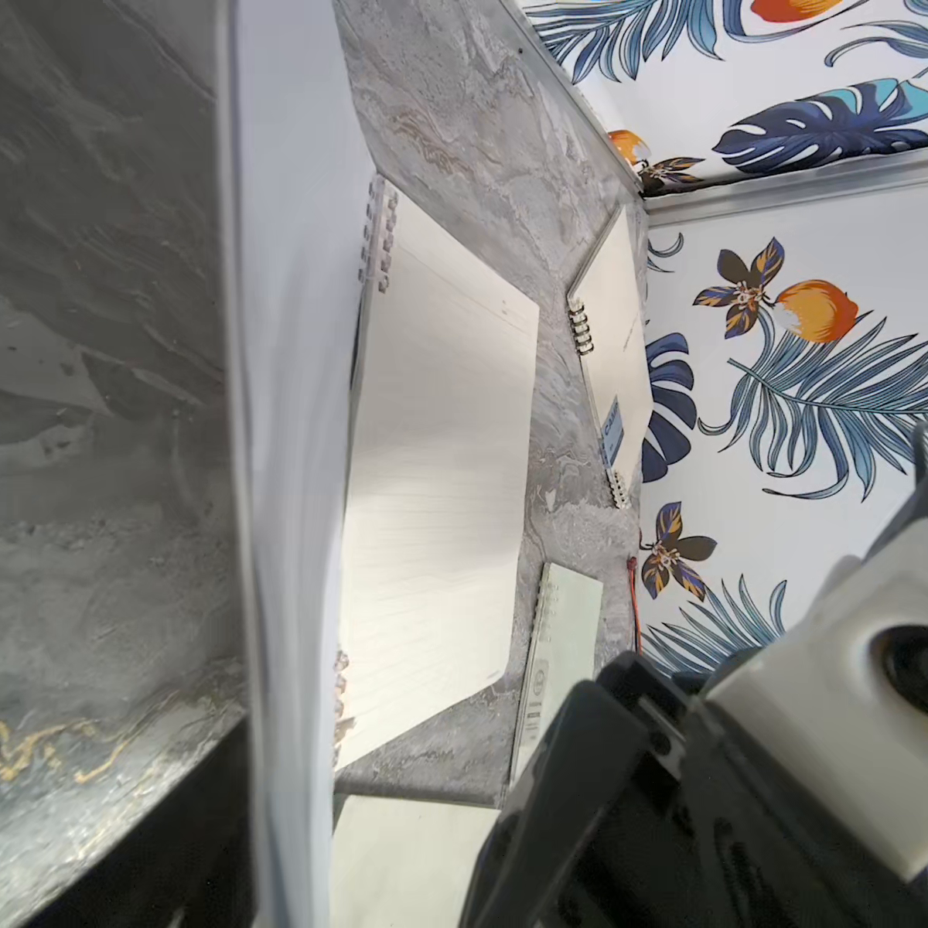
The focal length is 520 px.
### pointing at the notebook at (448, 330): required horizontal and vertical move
2.5 cm to the left, then 0.3 cm up

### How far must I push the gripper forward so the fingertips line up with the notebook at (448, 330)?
~23.9 cm

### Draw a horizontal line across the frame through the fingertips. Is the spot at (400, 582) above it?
yes

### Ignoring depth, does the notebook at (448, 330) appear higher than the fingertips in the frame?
yes

